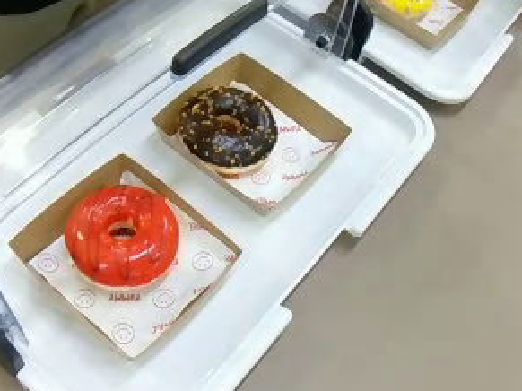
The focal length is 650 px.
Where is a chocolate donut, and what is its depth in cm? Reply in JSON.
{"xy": [226, 126], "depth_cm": 59.4}
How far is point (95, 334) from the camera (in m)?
0.482
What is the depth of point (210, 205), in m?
0.561
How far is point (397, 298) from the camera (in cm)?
57.2
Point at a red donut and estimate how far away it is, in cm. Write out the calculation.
Position in the image: (122, 234)
Edge pixels: (65, 236), (178, 236)
Apparent size = 178 - 65 = 113 px
Actual size: about 9.2 cm
Distance = focal length * actual size / apparent size = 650 * 9.2 / 113 = 52.9 cm
